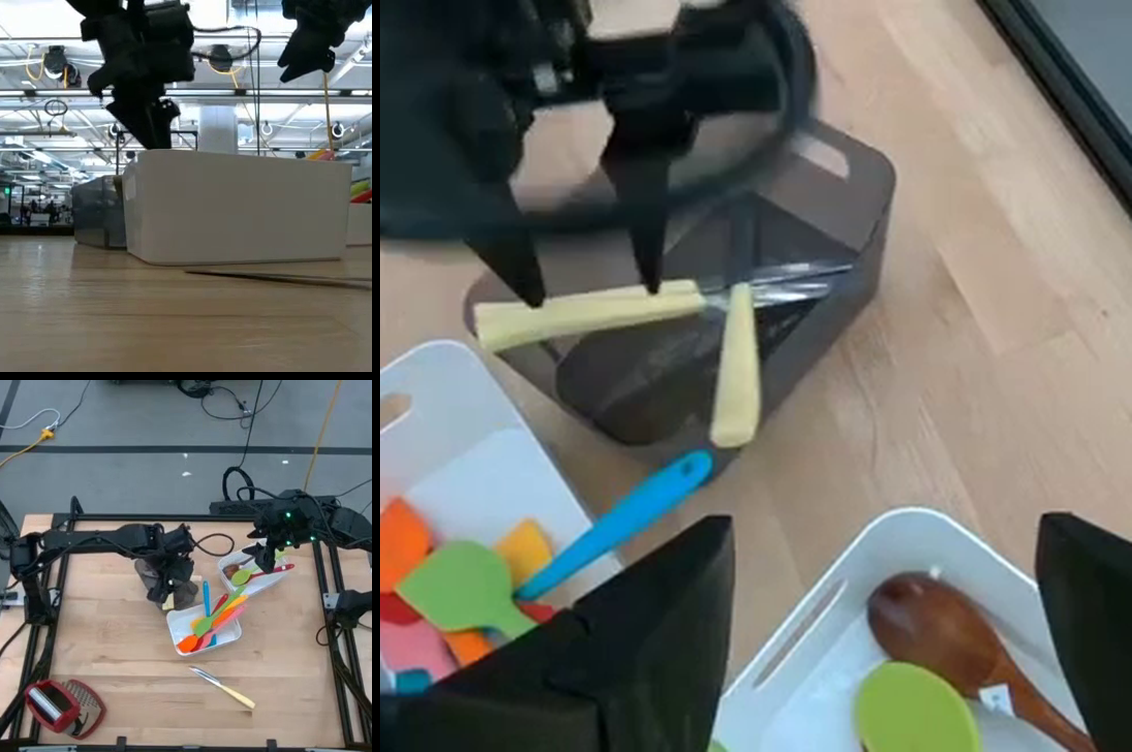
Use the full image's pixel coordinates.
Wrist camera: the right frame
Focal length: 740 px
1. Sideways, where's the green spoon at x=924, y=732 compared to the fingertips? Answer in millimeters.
right by 35mm
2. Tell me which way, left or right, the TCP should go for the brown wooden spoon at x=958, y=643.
right
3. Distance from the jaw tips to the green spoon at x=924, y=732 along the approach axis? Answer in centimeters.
about 14.0cm
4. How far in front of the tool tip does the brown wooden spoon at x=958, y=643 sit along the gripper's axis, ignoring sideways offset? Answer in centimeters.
about 16.8cm
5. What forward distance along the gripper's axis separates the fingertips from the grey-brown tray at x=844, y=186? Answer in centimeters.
about 32.8cm
